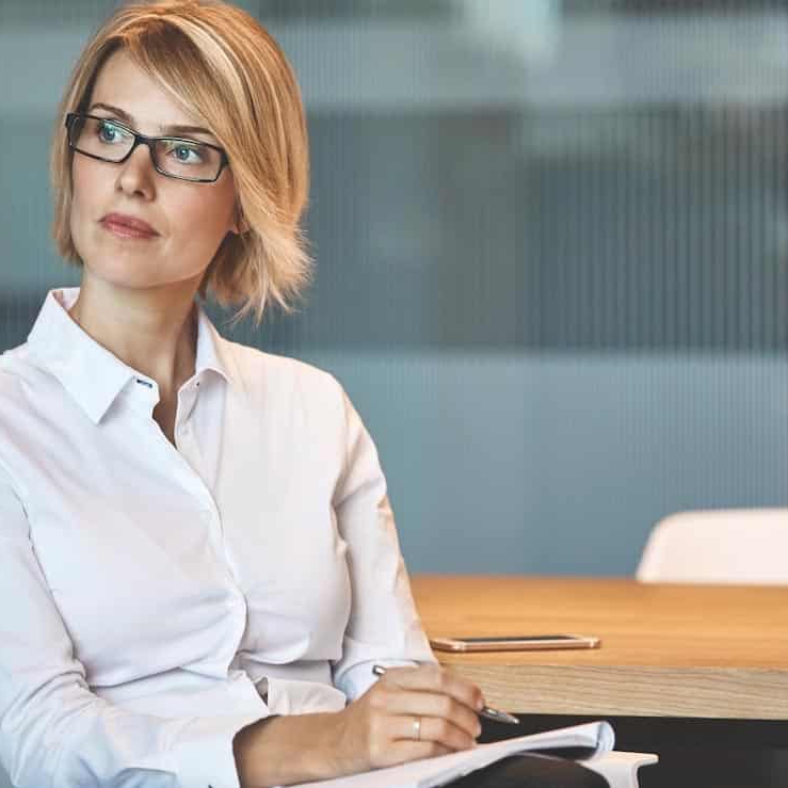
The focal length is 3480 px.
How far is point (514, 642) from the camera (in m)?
2.688
